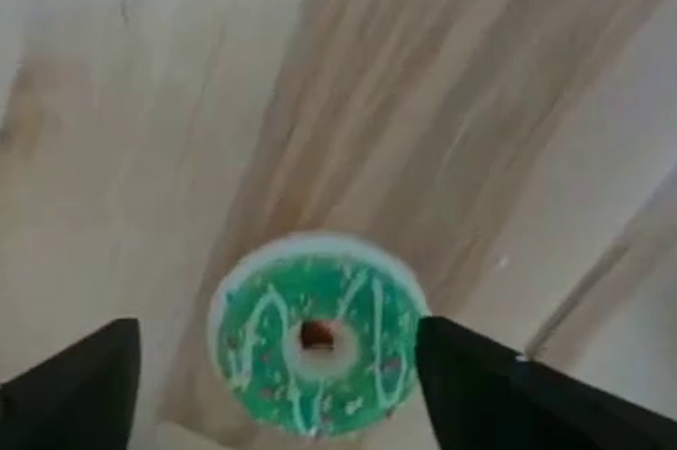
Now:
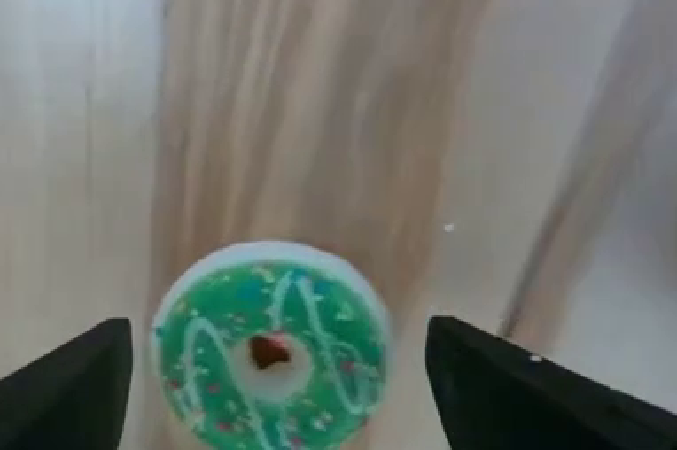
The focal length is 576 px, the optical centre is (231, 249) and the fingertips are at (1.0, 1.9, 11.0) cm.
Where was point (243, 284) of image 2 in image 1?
[323, 273]
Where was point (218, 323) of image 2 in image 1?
[290, 302]
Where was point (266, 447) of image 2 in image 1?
[297, 418]
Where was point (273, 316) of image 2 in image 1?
[341, 306]
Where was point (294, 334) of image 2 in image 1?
[353, 326]
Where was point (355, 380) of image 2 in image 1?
[397, 378]
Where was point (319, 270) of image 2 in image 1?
[391, 274]
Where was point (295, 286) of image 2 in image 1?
[369, 285]
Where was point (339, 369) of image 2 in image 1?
[383, 365]
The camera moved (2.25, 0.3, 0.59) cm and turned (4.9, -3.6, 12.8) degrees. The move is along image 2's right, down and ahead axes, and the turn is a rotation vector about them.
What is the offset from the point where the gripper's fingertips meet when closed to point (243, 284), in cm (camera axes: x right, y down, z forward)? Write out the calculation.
Same point in image 1: (323, 273)
Lens distortion: small
Without the rotation = (323, 273) rotated by (-4.9, 3.6, -12.8) degrees = (370, 297)
Parallax in x = 370 - 243 = 127 px
Pixels from centre = 370 - 231 = 139 px
Depth = (focal length * move right - pixels from centre * move ahead) / parallax = (576 * 2.25 - 139 * 0.59) / 127 = (1296 - 82.01) / 127 = 1213.99 / 127 = 9.6 cm
Right of the camera = (x - centre x) * depth / focal length = (243 - 231) * 9.6 / 576 = 0.2 cm
Down from the camera = (y - centre y) * depth / focal length = (284 - 249) * 9.6 / 576 = 0.6 cm
From the fingertips = (right, down, depth) - fingertips = (0.2, 0.6, 9.6) - (1.0, 1.9, 11.0) = (-0.8, -1.3, -1.4) cm
Would closing now pinch that exact spot? maybe
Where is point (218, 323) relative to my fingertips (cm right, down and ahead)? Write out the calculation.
Same point in image 1: (290, 302)
Lens distortion: small
Without the rotation = (290, 302) rotated by (-4.9, 3.6, -12.8) degrees = (343, 334)
Parallax in x = 343 - 218 = 125 px
Pixels from centre = 343 - 231 = 112 px
Depth = (focal length * move right - pixels from centre * move ahead) / parallax = (576 * 2.25 - 112 * 0.59) / 125 = (1296 - 66.08) / 125 = 1229.92 / 125 = 9.8 cm
Right of the camera = (x - centre x) * depth / focal length = (218 - 231) * 9.8 / 576 = -0.2 cm
Down from the camera = (y - centre y) * depth / focal length = (323 - 249) * 9.8 / 576 = 1.3 cm
From the fingertips = (right, down, depth) - fingertips = (-0.2, 1.3, 9.8) - (1.0, 1.9, 11.0) = (-1.2, -0.6, -1.2) cm
Would closing now pinch that exact spot? yes
